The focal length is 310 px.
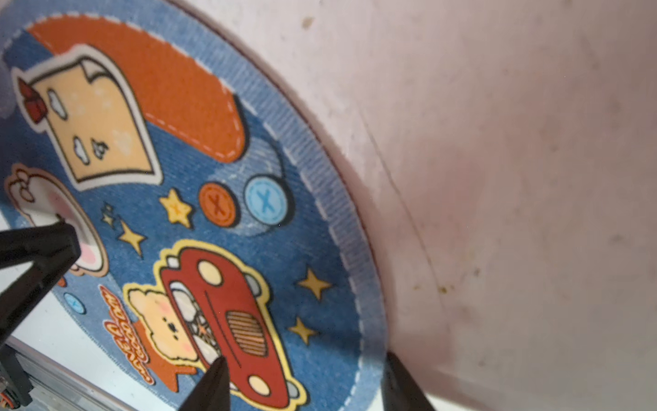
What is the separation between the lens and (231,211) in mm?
91

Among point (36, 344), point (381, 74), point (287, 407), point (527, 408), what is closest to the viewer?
point (381, 74)

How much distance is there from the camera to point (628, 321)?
0.224ft

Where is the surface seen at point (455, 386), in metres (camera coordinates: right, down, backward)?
(0.036, 0.049, -0.093)

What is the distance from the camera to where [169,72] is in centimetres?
7.7

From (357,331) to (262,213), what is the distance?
0.146ft

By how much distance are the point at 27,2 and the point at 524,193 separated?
14.1 cm

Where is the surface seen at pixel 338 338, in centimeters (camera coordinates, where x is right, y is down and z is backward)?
(0.3, 3.9, -10.0)

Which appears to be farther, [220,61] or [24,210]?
[24,210]

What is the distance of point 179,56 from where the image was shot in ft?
0.245

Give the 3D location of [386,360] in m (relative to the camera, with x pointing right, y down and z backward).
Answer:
(0.017, 0.043, -0.094)

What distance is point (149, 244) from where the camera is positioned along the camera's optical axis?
11.3cm

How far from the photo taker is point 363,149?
0.235ft

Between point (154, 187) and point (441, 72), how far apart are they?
0.089m

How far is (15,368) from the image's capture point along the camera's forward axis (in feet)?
0.809

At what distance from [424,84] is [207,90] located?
52 mm

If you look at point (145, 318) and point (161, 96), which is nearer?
point (161, 96)

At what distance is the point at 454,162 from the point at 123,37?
0.088 metres

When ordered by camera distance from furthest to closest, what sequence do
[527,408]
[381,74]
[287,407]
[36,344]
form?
1. [36,344]
2. [287,407]
3. [527,408]
4. [381,74]

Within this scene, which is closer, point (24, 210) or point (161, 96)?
point (161, 96)

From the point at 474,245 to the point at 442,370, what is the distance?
40 millimetres

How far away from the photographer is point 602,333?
0.071m

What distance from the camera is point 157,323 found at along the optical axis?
137mm
